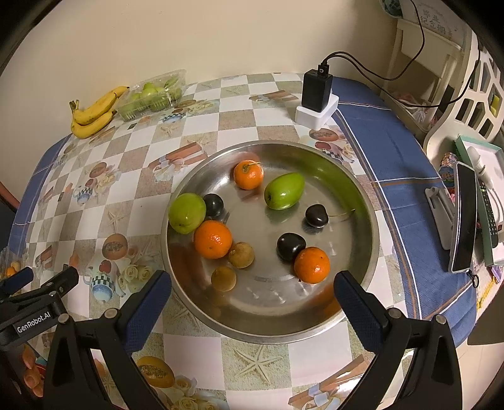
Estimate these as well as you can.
<question>Counting pixel columns from the left edge, does the orange at (x=212, y=238) sit in a lower-numbered column than the white block at (x=314, y=120)?</question>
<answer>yes</answer>
<question>In a horizontally mirrored copy of this shot, the white block at (x=314, y=120) sits on which side of the orange at (x=212, y=238), left or right?</question>
<answer>left</answer>
